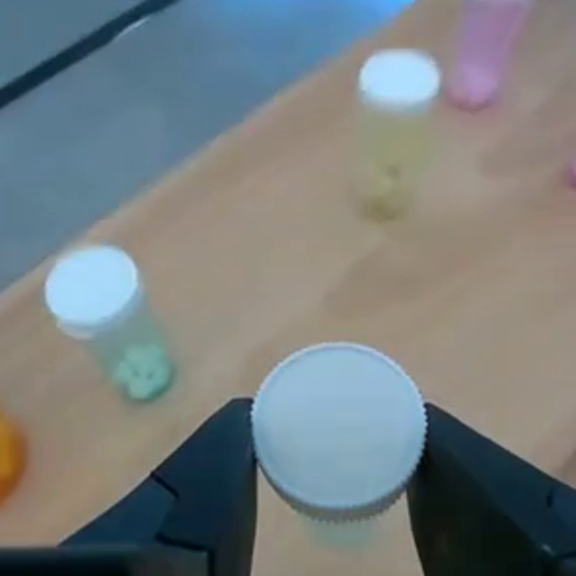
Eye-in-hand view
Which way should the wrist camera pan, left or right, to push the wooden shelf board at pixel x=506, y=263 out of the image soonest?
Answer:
left
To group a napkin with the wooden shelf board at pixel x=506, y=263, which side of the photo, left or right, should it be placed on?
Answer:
right
